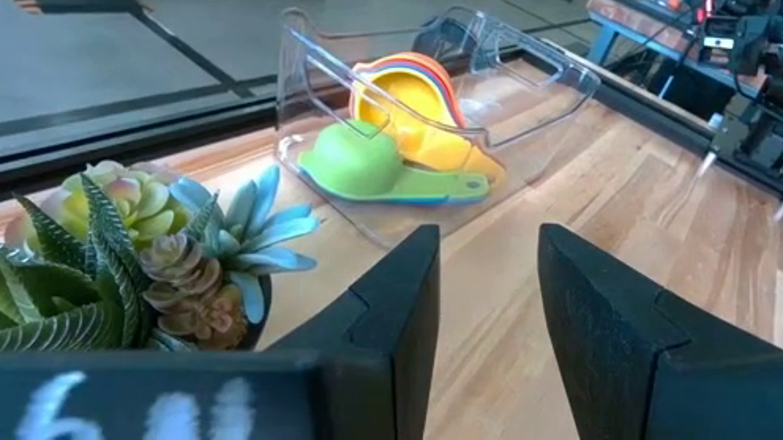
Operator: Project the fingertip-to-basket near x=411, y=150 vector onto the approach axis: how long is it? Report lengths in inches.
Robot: Roughly 10.3 inches.
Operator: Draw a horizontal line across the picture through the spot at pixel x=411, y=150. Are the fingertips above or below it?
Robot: Below.
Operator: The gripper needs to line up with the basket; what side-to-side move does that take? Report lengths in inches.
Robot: Left by 1.5 inches.
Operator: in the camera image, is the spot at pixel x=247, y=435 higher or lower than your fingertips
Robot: Lower.
